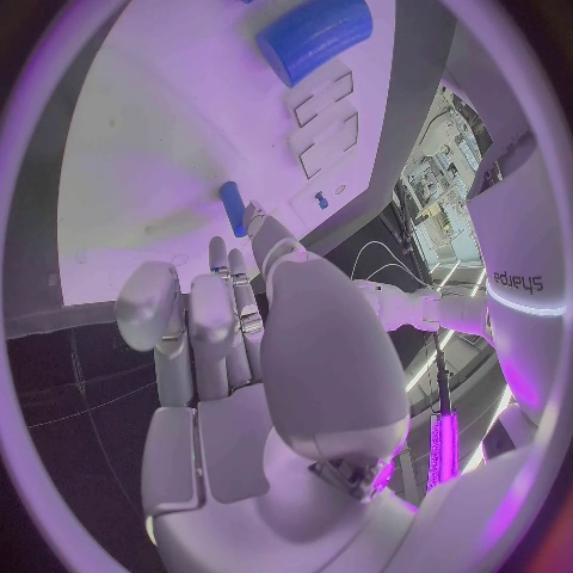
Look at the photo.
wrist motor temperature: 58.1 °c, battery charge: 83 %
What's farther from the viewpoint: the peg at (233,208) or the spot at (408,253)? spot at (408,253)
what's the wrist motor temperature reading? 58.1 °c
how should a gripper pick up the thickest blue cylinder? grip it firmly around its curved sides with the fingers spread wide so it doesn't roll away.
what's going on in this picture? a robot hand is reaching over a white tabletop with some blue objects on it, under purplish light.
what is distance of the spot at (362,250) to the camera
Give it in millimeters. Roughly is fine. Just the number. 682
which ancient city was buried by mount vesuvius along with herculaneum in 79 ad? pompeii
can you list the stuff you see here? a robot hand, a white table, blue cylinders, a small blue piece, pale rectangular outlines and part of a white robot body.
